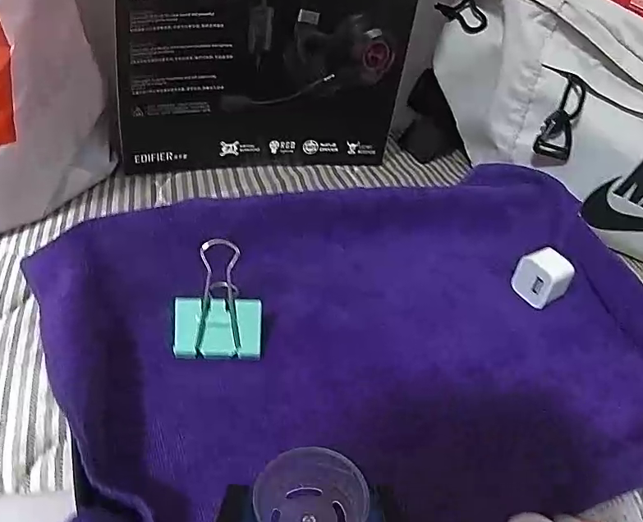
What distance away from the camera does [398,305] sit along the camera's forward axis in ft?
0.92

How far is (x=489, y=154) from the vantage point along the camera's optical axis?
0.40m

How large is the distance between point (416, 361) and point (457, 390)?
0.084ft

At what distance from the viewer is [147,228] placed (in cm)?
26.4

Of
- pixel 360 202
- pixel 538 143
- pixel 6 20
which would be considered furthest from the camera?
pixel 538 143

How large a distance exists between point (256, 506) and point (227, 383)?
120mm

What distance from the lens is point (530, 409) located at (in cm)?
23.3

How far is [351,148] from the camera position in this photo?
40.6 centimetres

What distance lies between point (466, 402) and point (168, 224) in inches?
7.15

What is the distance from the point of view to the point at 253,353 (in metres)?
0.23

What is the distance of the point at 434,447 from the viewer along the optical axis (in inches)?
8.25

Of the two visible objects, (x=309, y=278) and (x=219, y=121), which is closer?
(x=309, y=278)

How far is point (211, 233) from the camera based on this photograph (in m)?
0.28

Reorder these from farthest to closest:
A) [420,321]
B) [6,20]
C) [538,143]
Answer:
[538,143]
[420,321]
[6,20]

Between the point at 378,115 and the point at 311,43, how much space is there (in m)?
0.08

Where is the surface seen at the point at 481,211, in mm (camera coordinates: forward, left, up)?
(337, -110, 37)

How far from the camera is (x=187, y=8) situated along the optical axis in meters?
0.30

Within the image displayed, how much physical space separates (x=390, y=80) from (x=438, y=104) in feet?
0.34

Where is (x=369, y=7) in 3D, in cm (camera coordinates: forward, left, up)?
(33.1, -3.5, 18.5)

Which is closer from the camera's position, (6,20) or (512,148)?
(6,20)

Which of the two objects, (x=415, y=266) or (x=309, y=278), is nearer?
(x=309, y=278)

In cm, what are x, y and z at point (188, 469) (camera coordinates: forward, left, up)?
(18.6, 5.4, -8.3)

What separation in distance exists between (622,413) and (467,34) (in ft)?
1.04
